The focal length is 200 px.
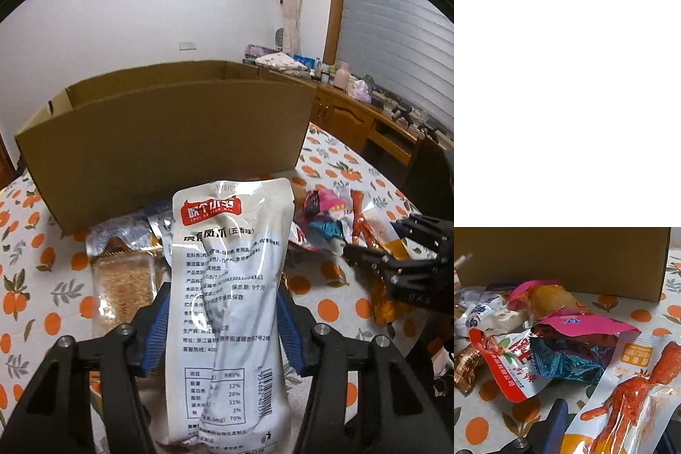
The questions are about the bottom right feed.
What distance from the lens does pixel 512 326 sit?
0.168 metres

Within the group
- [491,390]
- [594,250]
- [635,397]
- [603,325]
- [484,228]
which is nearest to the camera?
[635,397]

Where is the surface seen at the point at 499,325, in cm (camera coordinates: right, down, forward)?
(-5.7, -1.2, 16.2)

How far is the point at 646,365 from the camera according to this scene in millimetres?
119

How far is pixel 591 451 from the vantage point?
8.7 centimetres

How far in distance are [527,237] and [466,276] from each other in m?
0.141

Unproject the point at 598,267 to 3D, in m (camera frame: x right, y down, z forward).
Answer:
(0.029, -0.074, 0.195)

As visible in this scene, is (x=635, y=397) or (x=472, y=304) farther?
(x=472, y=304)

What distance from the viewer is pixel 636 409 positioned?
9.7cm

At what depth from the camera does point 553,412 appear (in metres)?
0.100

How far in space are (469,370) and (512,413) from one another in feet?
0.160

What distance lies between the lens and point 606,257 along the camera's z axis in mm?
183

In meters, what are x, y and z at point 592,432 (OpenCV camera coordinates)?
(0.012, 0.047, 0.097)

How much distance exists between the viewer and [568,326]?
0.385 ft

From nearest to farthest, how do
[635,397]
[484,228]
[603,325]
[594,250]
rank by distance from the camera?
1. [635,397]
2. [603,325]
3. [594,250]
4. [484,228]

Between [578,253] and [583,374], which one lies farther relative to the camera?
[578,253]

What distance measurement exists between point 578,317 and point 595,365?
0.102 feet

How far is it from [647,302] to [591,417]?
5.62 inches

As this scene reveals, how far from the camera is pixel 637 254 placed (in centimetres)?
16.8

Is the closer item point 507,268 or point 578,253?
point 578,253

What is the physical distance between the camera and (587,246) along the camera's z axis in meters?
0.183

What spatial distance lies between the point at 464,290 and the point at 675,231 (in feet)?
6.810

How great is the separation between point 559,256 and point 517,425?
165 mm
